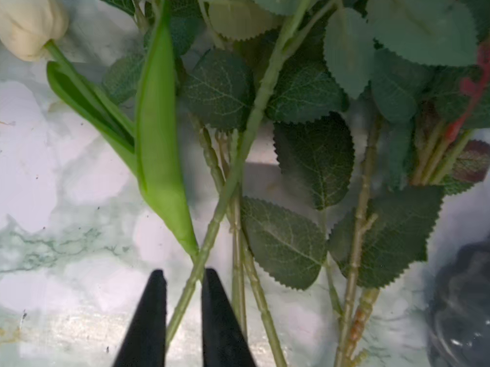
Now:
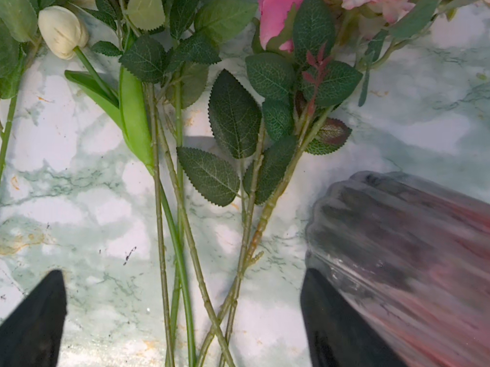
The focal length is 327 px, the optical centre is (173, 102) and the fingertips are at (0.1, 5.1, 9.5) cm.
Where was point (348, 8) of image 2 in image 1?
out of view
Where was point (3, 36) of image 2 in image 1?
out of view
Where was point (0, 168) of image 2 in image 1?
out of view
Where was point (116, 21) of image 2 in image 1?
out of view
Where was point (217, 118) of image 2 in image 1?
[289, 146]
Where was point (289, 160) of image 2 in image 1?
[423, 224]
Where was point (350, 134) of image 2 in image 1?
out of view
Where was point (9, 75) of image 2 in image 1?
out of view
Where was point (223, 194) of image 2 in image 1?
[303, 270]
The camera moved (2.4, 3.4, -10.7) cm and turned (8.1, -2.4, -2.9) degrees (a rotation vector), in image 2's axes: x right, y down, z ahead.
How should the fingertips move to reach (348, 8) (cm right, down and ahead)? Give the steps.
In image 1: out of view, so can't triangulate
Depth by eye ≈ 23.3 cm
Right of the camera ≈ 12.4 cm
Down from the camera ≈ -6.3 cm
From the fingertips = (right, down, depth) - fingertips = (12.4, -6.3, 23.3) - (0.1, 5.1, 9.5) = (12.3, -11.4, 13.8) cm
If I closed now, would that point be between the fingertips? no
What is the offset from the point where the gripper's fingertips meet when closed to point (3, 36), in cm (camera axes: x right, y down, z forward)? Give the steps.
In image 1: out of view, so can't triangulate
Depth by eye ≈ 28.4 cm
Right of the camera ≈ -14.9 cm
Down from the camera ≈ -5.4 cm
From the fingertips = (right, down, depth) - fingertips = (-14.9, -5.4, 28.4) - (0.1, 5.1, 9.5) = (-15.0, -10.5, 18.9) cm
If I closed now, would that point be between the fingertips? no
